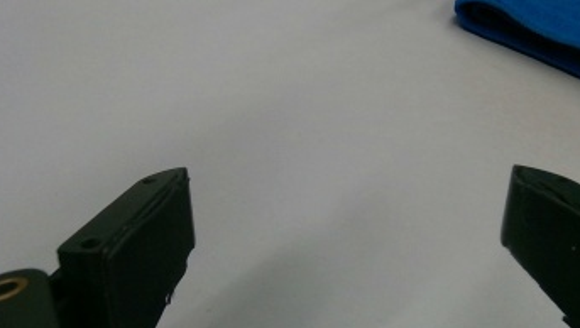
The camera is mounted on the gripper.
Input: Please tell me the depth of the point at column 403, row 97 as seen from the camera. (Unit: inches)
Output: 8.1 inches
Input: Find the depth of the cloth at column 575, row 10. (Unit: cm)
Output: 24.7 centimetres
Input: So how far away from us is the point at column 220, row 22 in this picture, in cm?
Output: 23.8 centimetres
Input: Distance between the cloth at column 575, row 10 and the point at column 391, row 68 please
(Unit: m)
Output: 0.152 metres
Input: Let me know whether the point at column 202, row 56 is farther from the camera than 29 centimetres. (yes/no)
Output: no
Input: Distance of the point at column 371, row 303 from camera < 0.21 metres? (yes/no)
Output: yes
